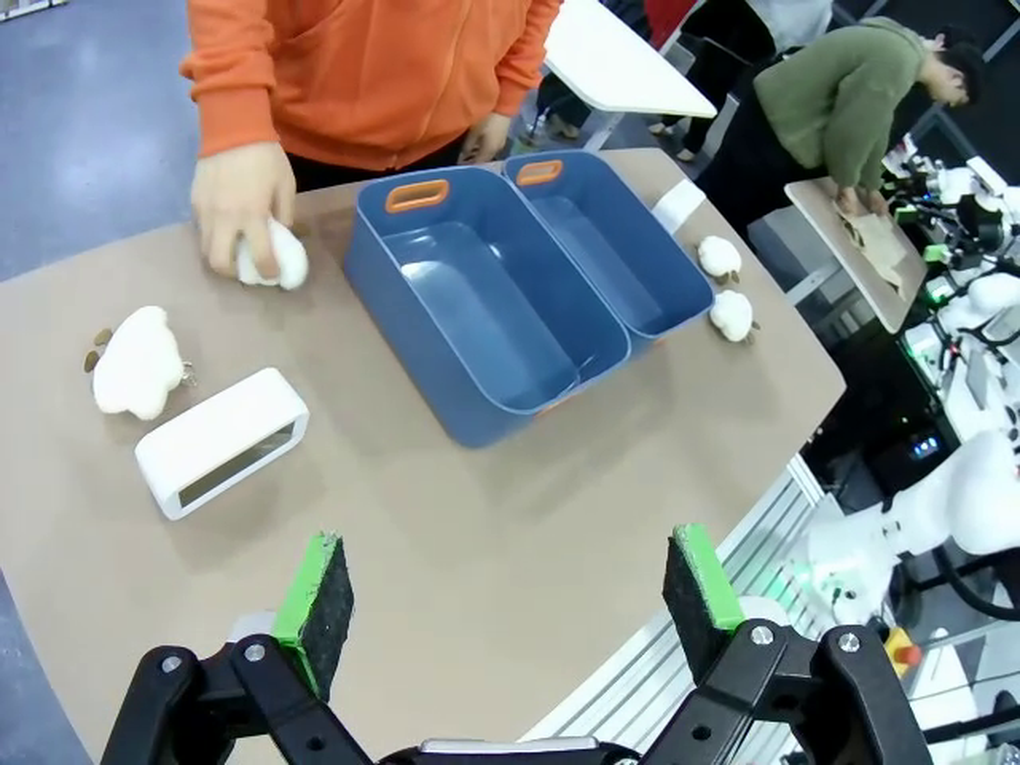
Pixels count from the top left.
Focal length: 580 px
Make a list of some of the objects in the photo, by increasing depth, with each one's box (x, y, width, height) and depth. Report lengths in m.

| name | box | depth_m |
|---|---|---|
| white rectangular box | [135, 368, 174, 152] | 0.364 |
| blue plastic storage bin | [344, 167, 286, 281] | 0.636 |
| blue plastic storage bin | [504, 150, 210, 204] | 0.776 |

